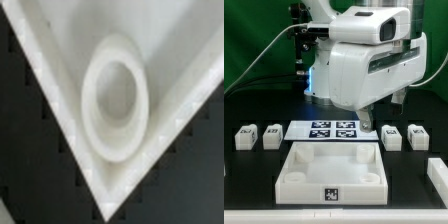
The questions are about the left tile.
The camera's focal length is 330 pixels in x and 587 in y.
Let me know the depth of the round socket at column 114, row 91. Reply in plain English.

Somewhere near 18.8 centimetres.

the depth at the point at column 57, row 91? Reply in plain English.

16.0 centimetres, roughly.

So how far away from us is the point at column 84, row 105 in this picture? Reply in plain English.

It's roughly 16.5 centimetres from the lens.

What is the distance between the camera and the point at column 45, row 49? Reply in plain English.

16.5 centimetres.

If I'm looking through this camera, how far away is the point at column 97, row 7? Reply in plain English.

Estimated at 18.3 centimetres.

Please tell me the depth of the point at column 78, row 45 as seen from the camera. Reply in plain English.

Somewhere near 18.6 centimetres.

